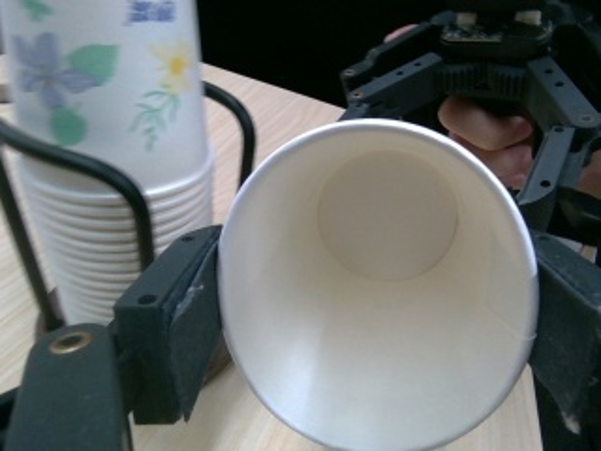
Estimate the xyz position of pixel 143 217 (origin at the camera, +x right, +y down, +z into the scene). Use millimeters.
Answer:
(-51, -3, 135)

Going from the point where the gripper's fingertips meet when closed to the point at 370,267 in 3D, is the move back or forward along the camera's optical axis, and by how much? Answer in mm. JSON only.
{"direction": "forward", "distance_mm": 20}

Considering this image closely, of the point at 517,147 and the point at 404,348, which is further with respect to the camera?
the point at 517,147

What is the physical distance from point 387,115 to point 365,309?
10.8cm

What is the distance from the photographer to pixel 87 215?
0.481ft

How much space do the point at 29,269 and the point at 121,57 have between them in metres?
0.115

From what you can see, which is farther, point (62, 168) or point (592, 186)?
point (592, 186)

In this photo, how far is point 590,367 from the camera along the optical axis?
6.4 centimetres

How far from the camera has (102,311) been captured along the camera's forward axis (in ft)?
0.585

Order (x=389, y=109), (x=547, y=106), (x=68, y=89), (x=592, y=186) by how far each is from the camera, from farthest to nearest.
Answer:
(x=592, y=186)
(x=389, y=109)
(x=547, y=106)
(x=68, y=89)

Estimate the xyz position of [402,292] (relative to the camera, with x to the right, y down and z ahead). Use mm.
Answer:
(32, 21, 125)

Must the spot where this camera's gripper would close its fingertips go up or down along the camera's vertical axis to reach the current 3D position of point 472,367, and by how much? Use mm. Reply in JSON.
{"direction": "down", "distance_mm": 23}

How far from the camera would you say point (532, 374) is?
0.262 meters

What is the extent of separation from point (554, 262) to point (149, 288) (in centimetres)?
7.6

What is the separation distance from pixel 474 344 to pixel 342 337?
0.033 metres

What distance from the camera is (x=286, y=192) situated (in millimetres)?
97

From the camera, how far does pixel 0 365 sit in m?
0.203

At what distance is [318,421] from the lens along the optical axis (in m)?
0.087

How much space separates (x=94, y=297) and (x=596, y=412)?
6.84 inches

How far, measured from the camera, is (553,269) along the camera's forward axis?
0.243ft

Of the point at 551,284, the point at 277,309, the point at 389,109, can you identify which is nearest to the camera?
the point at 551,284

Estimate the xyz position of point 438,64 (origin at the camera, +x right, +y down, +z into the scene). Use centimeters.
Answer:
(6.6, -7.7, 19.1)

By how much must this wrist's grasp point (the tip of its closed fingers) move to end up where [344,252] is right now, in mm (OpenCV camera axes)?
(-1, 1, 20)

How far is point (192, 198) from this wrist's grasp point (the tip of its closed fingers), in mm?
80

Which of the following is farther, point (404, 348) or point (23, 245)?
point (23, 245)

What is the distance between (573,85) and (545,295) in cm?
12.5

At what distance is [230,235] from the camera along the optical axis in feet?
0.286
